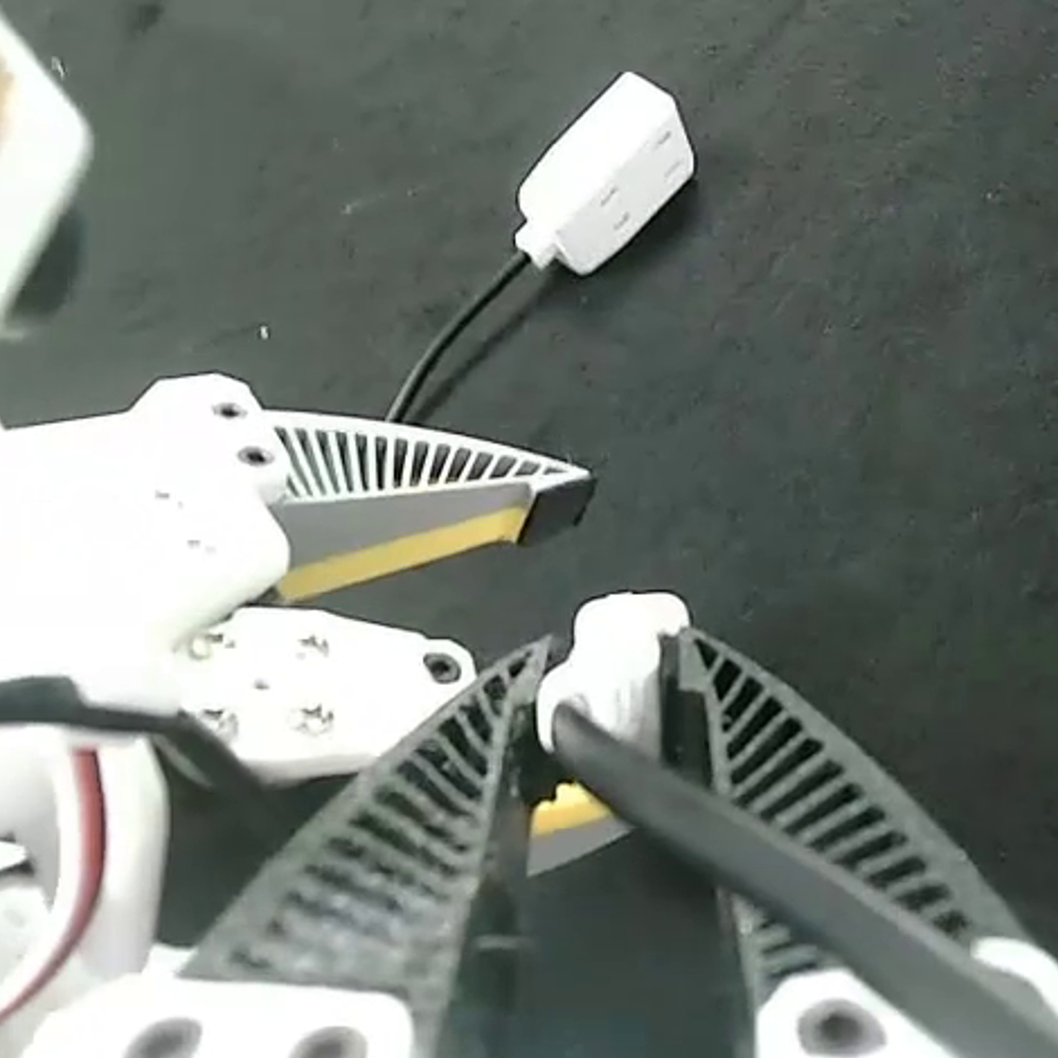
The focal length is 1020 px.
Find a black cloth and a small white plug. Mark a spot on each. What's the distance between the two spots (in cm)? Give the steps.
Black cloth: pixel (960, 395), depth ≈ 24.8 cm
Small white plug: pixel (624, 158), depth ≈ 28.4 cm
Gap in the image plane ≈ 10.9 cm
Depth gap = 28.4 - 24.8 = 3.6 cm
Distance = √(gap in the image plane² + depth gap²) = √(10.9² + 3.6²) = 11.5 cm
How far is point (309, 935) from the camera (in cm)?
8.3
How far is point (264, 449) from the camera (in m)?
0.16
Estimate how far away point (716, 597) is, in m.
0.24
